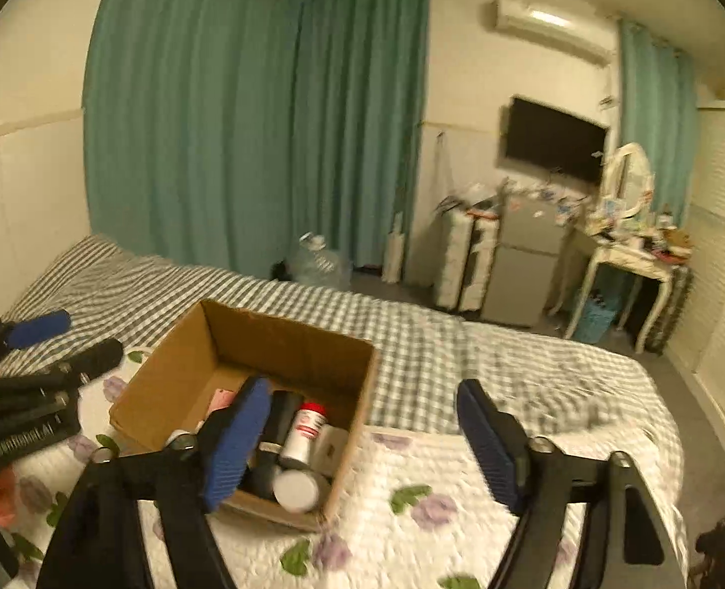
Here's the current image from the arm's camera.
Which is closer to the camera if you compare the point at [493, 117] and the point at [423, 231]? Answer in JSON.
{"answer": "point at [493, 117]"}
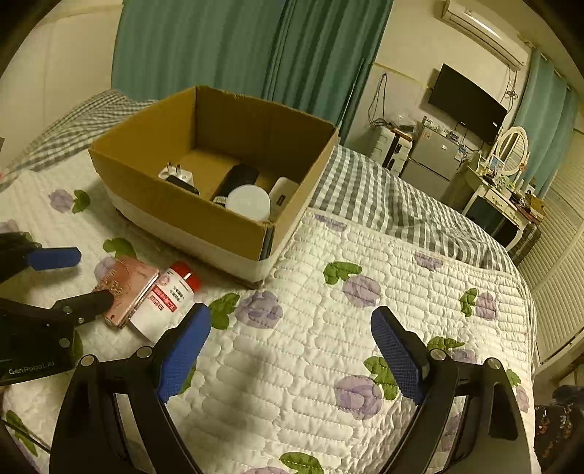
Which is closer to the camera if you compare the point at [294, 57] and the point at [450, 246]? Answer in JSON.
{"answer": "point at [450, 246]"}
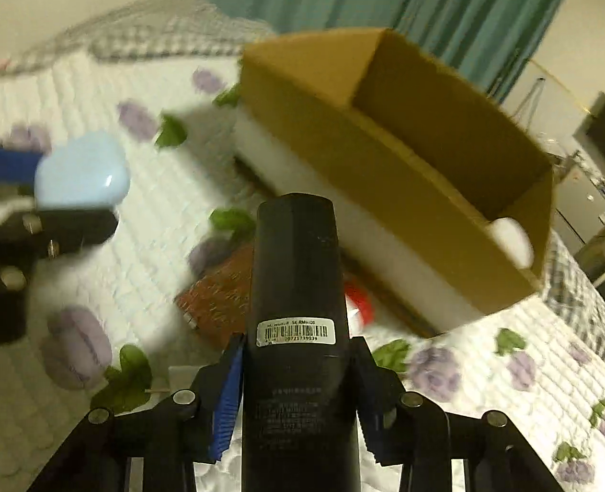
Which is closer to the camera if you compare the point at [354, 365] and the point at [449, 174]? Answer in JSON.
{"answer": "point at [354, 365]"}
